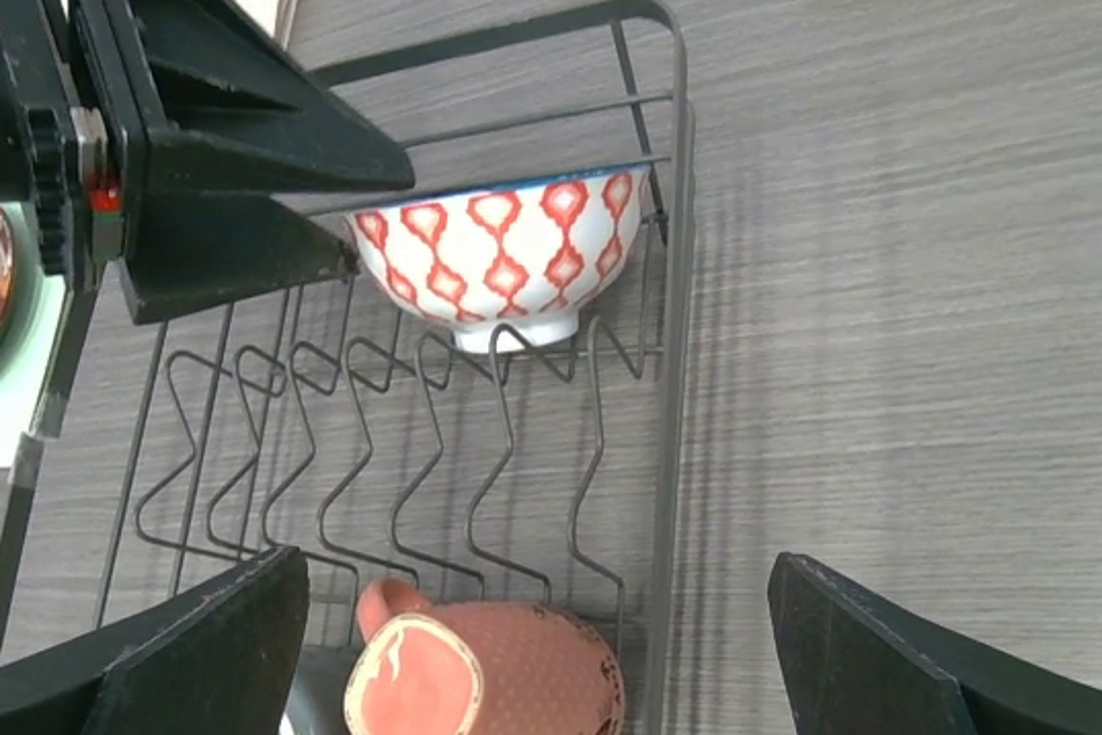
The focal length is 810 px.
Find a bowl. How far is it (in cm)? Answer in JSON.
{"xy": [520, 253], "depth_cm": 26.0}
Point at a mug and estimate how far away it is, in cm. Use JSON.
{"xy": [475, 699], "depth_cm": 21.8}
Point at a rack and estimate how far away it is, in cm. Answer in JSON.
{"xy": [310, 417], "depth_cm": 41.1}
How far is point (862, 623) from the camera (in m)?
0.106
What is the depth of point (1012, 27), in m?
0.322
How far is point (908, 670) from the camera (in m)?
0.093
